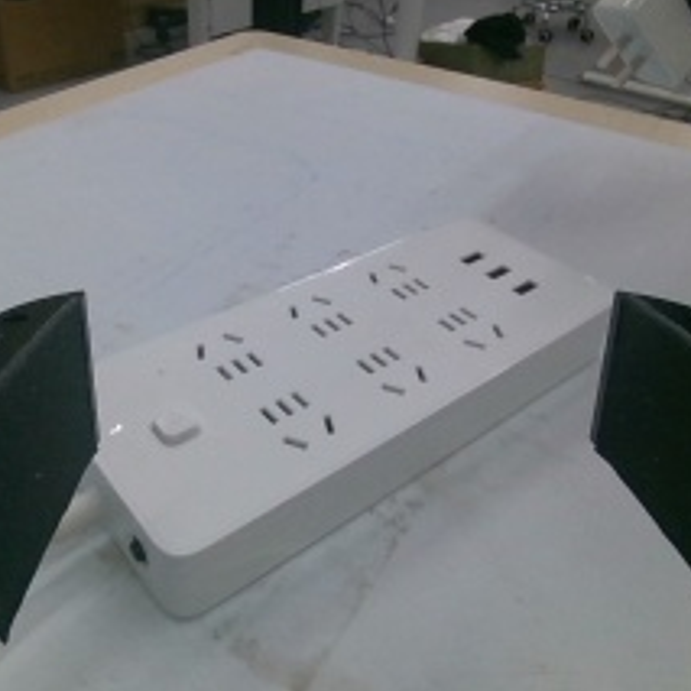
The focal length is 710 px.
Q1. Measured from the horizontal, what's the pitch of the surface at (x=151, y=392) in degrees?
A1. Roughly 1°

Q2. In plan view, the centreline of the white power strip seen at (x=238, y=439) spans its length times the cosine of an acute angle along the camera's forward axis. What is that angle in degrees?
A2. Roughly 45°

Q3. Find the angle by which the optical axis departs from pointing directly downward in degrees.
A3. Roughly 52°

